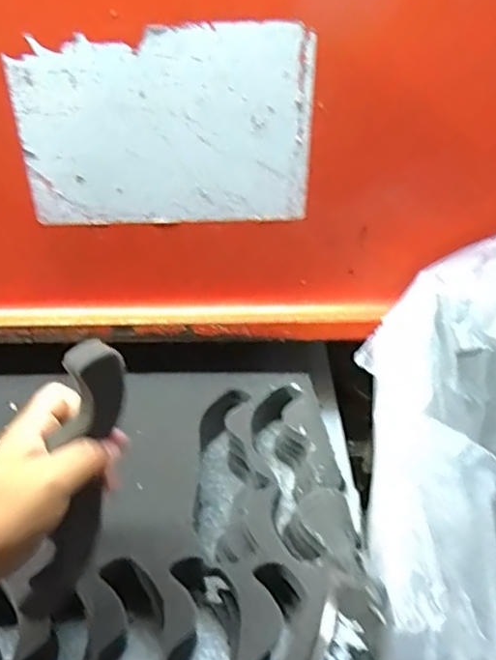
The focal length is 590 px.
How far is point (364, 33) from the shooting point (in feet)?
1.518

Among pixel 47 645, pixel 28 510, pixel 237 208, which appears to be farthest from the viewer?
pixel 237 208

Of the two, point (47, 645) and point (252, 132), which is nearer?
point (47, 645)

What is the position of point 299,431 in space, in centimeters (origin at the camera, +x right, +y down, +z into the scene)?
(4.8, 9.7, 58.4)

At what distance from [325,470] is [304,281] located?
180mm

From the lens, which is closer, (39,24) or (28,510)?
(28,510)

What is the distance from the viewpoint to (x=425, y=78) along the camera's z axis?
49.4 centimetres

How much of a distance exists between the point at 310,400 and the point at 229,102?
0.303 m

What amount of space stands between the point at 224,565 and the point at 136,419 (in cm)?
17.2

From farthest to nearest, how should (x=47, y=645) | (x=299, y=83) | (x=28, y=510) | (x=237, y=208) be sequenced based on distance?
(x=237, y=208) > (x=299, y=83) > (x=47, y=645) > (x=28, y=510)

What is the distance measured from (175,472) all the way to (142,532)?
6.7cm

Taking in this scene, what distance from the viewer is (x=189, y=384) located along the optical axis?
0.628m

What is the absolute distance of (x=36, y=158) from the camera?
509 mm

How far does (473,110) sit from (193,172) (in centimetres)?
24.7

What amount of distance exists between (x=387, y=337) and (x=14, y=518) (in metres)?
0.311

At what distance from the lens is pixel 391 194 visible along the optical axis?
0.555 m

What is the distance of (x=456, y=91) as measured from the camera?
500mm

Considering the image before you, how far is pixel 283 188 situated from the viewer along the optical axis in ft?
1.758

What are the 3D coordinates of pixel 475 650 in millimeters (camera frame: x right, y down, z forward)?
(148, 209, 414)

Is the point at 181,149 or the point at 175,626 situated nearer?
the point at 175,626

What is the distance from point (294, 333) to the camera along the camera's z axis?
60.6 cm

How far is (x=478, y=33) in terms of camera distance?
47.0cm

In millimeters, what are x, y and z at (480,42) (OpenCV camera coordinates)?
(187, -233, 474)
